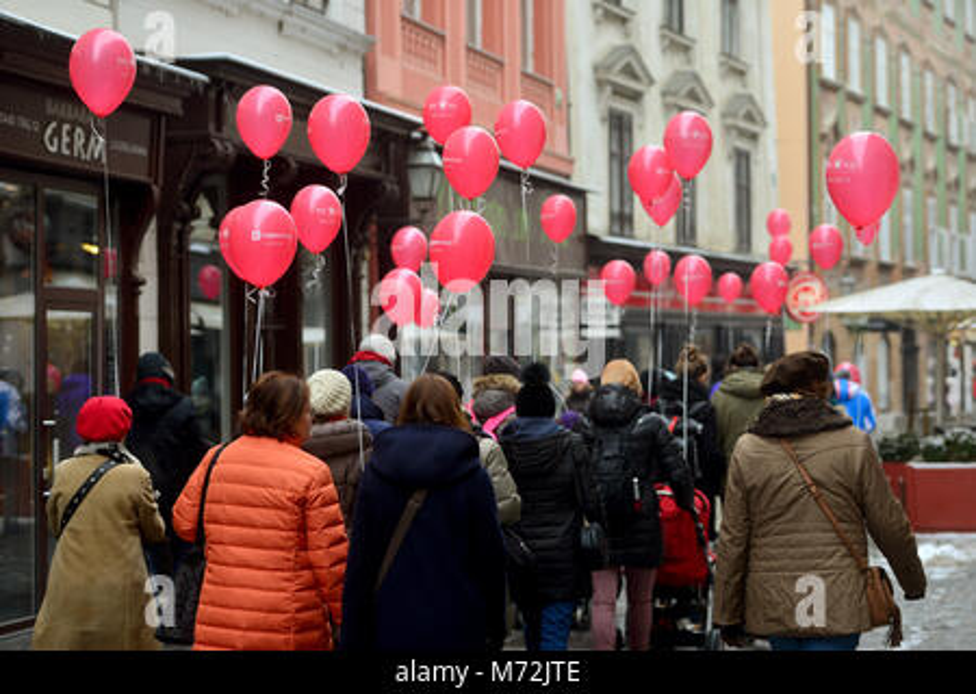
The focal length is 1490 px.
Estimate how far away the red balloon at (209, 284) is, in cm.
1289.1
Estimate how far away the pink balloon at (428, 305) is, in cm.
1165.6
